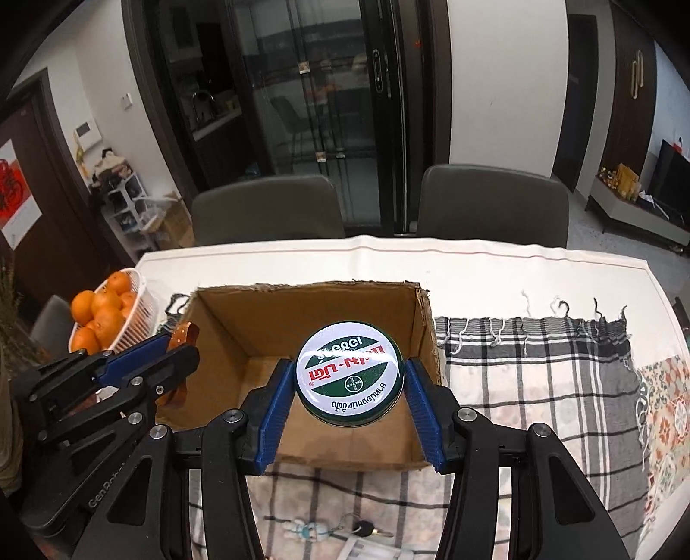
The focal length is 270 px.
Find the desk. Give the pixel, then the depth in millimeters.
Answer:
(496,254), 442 millimeters

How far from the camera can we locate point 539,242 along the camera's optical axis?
1.563 feet

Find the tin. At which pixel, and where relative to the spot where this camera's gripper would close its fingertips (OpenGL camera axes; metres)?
[350,381], offset (0.000, 0.001, 0.024)

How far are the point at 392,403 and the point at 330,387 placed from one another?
0.087ft

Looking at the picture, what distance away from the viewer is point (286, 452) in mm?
272

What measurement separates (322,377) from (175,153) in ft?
5.66

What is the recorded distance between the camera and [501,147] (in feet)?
3.19

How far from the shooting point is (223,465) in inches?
2.07

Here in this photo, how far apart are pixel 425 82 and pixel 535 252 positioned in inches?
40.59

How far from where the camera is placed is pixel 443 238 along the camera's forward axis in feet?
1.71

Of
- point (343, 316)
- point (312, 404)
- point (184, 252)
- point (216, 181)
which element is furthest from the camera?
point (216, 181)

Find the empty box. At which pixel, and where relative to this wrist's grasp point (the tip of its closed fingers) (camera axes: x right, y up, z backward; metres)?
(224, 345), offset (-0.154, -0.024, -0.170)

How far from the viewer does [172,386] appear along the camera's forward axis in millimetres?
113

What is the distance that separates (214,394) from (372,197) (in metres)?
1.44

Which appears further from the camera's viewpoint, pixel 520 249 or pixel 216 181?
pixel 216 181

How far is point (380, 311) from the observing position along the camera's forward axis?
24.9cm

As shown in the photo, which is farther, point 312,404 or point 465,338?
point 465,338

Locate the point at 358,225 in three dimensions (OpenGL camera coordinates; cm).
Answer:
(6.1, 44.8, -164.5)

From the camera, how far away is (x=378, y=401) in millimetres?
101

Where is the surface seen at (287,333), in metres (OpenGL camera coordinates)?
(-0.069, -0.042, -0.295)
